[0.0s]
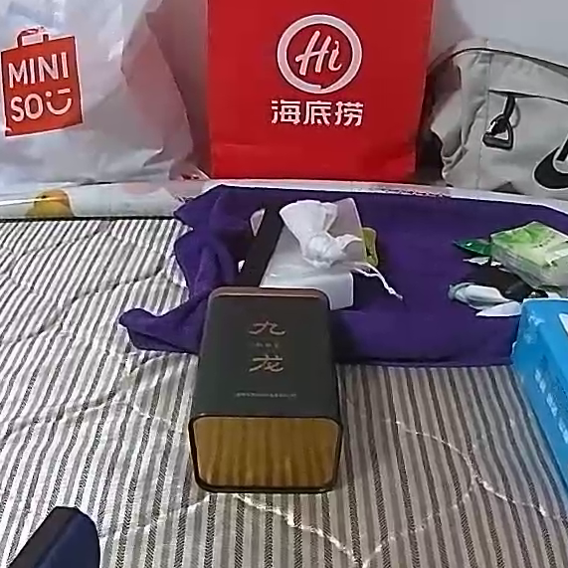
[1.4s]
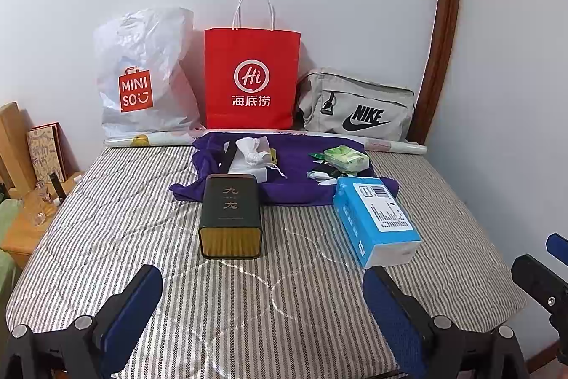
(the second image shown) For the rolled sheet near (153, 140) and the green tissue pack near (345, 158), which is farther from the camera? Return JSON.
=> {"answer": "rolled sheet"}
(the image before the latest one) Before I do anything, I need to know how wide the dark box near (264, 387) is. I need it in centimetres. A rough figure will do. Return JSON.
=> {"answer_cm": 8}
